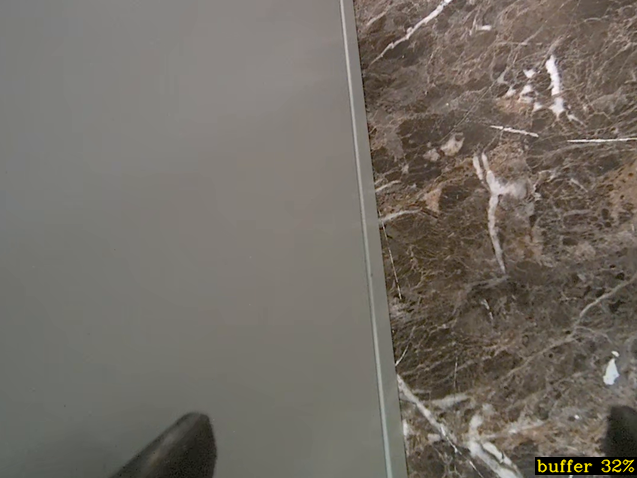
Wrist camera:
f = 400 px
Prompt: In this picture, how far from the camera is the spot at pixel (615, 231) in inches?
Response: 7.2 inches

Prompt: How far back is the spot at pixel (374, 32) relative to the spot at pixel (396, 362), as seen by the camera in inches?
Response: 2.6 inches

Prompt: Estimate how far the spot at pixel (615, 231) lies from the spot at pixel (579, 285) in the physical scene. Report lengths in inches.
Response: 1.3 inches

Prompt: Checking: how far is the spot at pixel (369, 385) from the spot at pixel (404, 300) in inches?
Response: 2.1 inches

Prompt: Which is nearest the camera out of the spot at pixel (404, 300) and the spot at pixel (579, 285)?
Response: the spot at pixel (579, 285)

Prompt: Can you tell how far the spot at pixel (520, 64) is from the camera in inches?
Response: 9.0 inches

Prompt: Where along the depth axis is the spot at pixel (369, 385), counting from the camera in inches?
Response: 8.5 inches

